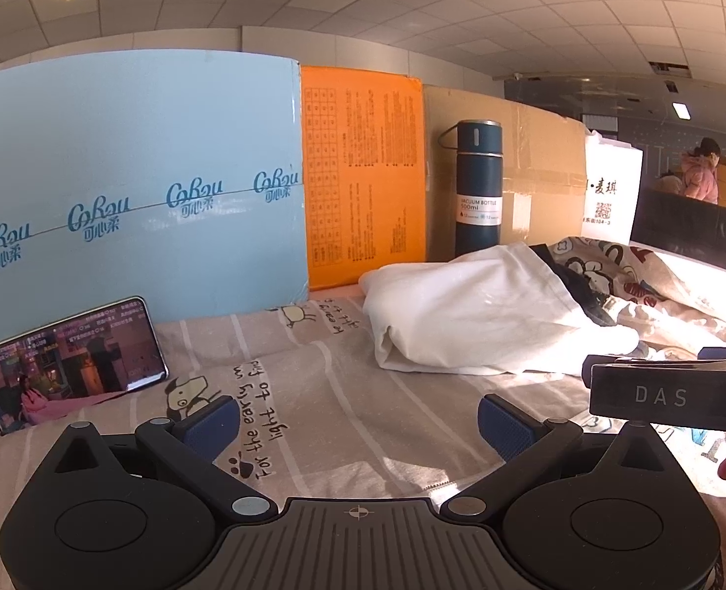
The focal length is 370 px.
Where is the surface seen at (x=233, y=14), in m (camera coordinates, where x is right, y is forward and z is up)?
(-1.302, 2.775, 2.872)

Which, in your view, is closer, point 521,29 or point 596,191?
point 596,191

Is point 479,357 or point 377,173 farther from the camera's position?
point 377,173

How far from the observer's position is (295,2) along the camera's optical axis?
271.3 cm

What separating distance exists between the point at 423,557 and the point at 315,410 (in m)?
0.180

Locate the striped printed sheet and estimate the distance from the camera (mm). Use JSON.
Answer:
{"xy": [308, 389], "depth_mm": 229}

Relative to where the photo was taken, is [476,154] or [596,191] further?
[596,191]

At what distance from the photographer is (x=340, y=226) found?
0.461 meters

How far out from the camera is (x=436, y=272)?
34.6 centimetres

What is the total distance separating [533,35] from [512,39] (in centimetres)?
33.3

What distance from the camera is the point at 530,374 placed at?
0.252m

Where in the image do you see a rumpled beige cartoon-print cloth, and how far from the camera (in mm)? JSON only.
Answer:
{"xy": [655, 285], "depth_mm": 315}

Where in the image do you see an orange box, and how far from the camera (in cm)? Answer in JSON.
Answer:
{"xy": [363, 177], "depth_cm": 45.6}

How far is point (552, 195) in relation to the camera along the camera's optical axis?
0.617 metres

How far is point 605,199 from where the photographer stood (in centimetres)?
72.9

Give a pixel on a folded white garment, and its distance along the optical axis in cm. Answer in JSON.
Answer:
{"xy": [477, 309], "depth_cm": 30.3}

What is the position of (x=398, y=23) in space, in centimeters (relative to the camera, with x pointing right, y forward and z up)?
(40.2, 334.3, 308.9)

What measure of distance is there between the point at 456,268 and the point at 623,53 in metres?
4.872

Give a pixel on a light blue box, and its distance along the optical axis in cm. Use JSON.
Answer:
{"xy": [127, 186], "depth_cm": 24.0}

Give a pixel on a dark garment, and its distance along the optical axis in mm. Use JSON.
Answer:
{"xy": [580, 285], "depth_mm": 356}

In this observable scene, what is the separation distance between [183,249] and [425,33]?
4656 millimetres

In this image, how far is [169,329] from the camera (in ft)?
0.916

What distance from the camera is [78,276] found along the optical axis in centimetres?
22.3
